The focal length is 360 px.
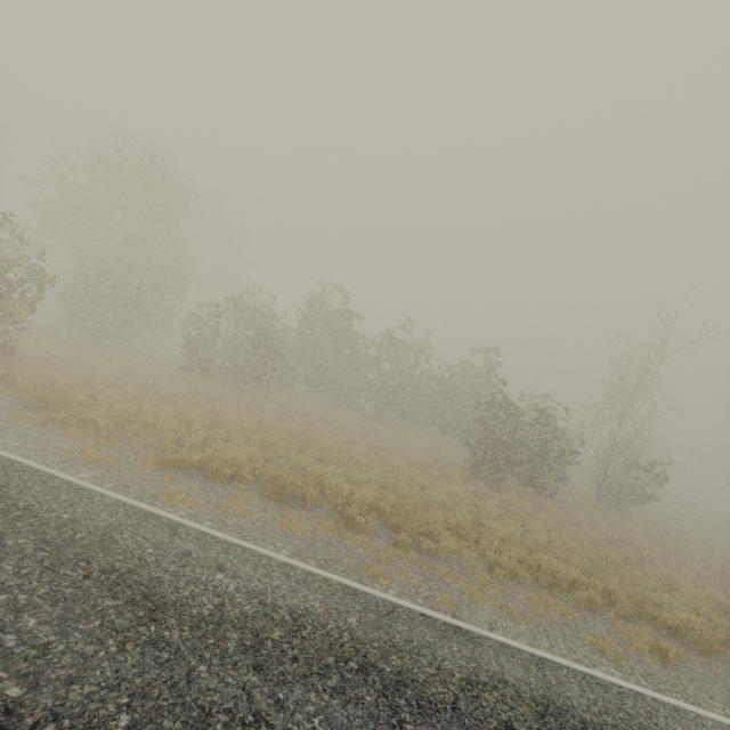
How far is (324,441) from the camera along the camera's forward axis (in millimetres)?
13703

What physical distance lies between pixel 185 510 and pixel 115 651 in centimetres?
334

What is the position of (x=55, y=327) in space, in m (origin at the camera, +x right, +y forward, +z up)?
(-15.97, 18.83, 1.91)

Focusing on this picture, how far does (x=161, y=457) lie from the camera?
787cm

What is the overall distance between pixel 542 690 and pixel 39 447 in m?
9.50

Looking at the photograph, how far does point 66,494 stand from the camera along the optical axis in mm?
5711

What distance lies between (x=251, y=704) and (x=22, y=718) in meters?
1.73

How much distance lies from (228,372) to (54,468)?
13.9 metres

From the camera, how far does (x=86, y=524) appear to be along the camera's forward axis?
5152 millimetres

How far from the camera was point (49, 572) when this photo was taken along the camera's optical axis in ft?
13.5

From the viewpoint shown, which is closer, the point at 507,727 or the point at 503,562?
the point at 507,727

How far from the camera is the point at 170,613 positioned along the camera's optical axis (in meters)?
4.12

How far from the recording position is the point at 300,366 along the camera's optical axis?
2214 cm

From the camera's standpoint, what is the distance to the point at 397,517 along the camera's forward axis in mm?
8984

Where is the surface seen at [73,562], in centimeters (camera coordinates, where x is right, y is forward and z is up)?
(-349, 437, -237)

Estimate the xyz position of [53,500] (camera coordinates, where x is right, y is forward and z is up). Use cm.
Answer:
(-465, 544, -202)

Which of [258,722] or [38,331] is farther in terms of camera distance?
[38,331]

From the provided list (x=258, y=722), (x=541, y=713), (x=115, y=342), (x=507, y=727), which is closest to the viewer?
(x=258, y=722)

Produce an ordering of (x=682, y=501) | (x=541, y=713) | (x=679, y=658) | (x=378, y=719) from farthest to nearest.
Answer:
(x=682, y=501) → (x=679, y=658) → (x=541, y=713) → (x=378, y=719)

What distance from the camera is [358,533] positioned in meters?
8.09

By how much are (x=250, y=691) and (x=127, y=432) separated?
754 cm

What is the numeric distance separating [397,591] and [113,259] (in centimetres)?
2205

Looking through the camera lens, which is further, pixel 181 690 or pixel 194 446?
pixel 194 446
